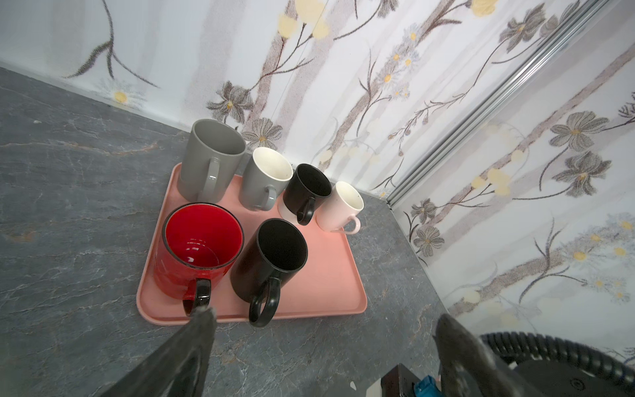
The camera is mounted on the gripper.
Which is farther from the gripper's fingertips, the handle at 259,319 or the cream mug at 342,205?
(1) the cream mug (2) the handle
Answer: 1
From the pink tray at 325,290, which vertical direction in the image leads to the cream mug at 342,205? Select up or down.
(1) up (2) down
Answer: 1
compared to the handle at 259,319, is the pink tray at 325,290 closer to or farther from the camera?
(1) farther (2) closer
Answer: 1
